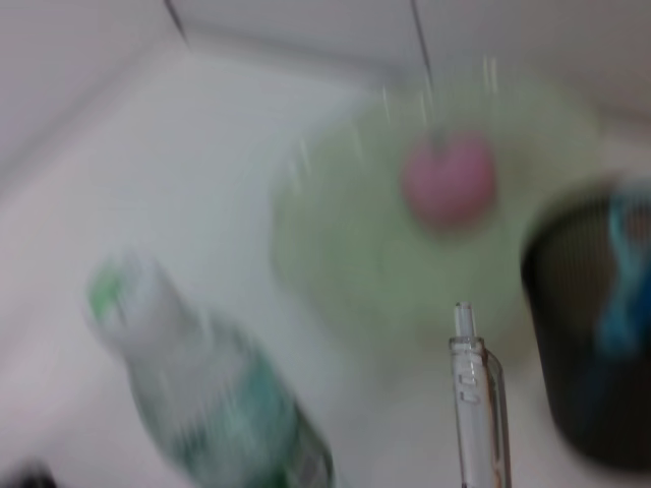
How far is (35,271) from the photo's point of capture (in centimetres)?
63.8

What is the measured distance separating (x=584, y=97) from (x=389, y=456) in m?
0.291

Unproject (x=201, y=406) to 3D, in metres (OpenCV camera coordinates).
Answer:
(-0.054, 0.067, 0.256)

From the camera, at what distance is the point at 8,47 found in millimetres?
682

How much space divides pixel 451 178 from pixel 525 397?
0.163m

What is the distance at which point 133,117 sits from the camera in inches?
31.50

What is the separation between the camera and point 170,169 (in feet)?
2.237

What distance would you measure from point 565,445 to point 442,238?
16.8 centimetres

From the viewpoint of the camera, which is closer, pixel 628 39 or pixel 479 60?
pixel 628 39

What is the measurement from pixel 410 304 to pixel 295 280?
0.081 meters

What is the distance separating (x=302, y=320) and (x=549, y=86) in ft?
0.834

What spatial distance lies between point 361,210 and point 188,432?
0.251 m

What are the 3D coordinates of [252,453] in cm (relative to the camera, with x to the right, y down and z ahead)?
(-3.4, 9.0, 26.7)

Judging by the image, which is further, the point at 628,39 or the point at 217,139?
the point at 217,139

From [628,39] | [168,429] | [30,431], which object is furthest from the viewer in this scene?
[30,431]

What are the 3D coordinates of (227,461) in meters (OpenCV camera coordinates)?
(-0.045, 0.092, 0.264)

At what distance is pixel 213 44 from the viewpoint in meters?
0.756

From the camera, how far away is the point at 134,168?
71.4 centimetres

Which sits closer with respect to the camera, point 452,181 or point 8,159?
point 452,181

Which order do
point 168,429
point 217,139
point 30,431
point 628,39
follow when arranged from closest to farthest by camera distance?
point 168,429
point 628,39
point 30,431
point 217,139

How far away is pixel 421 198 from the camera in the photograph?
1.414 feet

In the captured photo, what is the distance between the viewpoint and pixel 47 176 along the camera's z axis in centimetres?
76.0

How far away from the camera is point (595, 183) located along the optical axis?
0.438 meters
